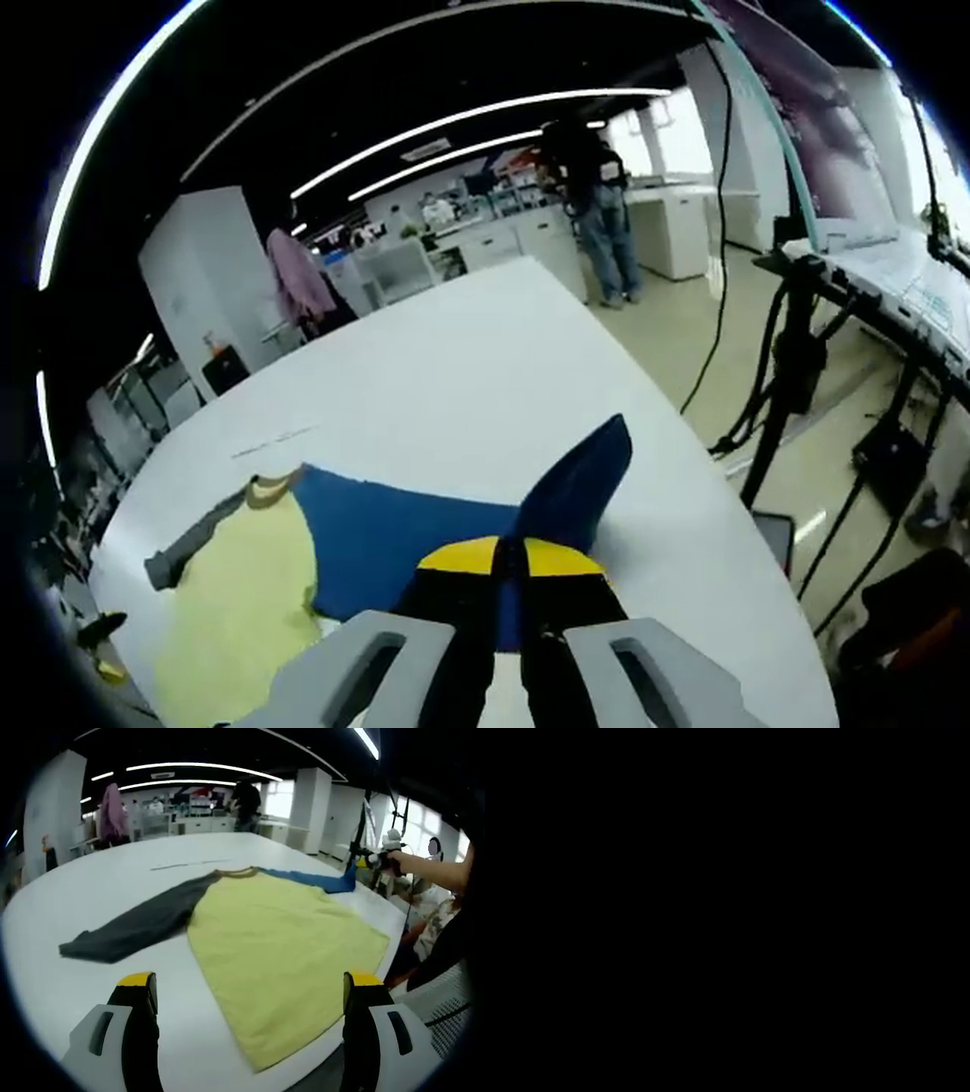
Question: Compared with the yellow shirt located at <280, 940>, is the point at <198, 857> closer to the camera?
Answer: nope

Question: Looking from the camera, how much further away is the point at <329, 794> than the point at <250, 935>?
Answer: about 3.044 m

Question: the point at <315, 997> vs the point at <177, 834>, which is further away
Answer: the point at <177, 834>

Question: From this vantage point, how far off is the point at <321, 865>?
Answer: about 0.678 m

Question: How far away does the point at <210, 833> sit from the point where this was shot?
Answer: about 1.013 m

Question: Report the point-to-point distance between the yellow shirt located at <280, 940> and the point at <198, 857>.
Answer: about 0.458 m

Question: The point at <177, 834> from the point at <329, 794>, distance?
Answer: about 4.141 m

